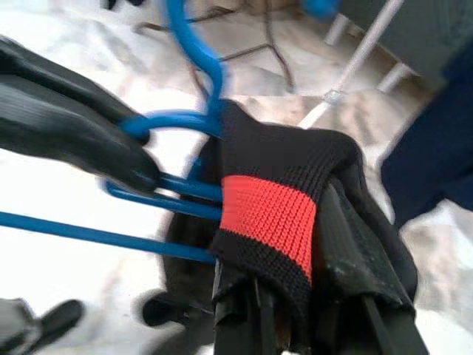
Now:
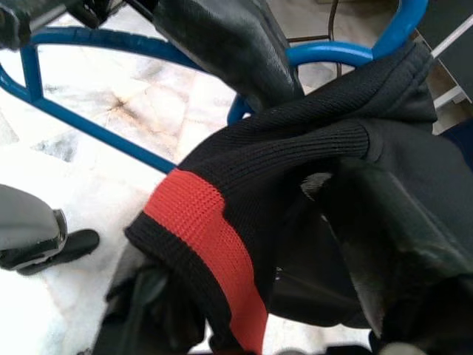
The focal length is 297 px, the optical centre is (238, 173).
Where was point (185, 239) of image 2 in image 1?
moved
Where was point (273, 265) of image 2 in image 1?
on the gripper
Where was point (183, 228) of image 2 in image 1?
moved
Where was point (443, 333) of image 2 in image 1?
on the gripper
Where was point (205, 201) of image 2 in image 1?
moved
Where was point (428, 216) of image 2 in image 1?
on the gripper
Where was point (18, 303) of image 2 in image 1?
out of view
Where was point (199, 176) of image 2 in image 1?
moved
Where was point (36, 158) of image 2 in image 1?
out of view
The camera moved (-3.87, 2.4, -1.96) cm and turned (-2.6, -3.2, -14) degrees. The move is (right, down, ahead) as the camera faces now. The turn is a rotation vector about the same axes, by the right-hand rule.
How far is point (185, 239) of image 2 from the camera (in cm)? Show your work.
In image 1: it moved, so can't triangulate
Depth ≈ 6.0 cm
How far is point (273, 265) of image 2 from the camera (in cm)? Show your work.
In image 1: it moves with the camera, so can't triangulate
Depth ≈ 8.8 cm
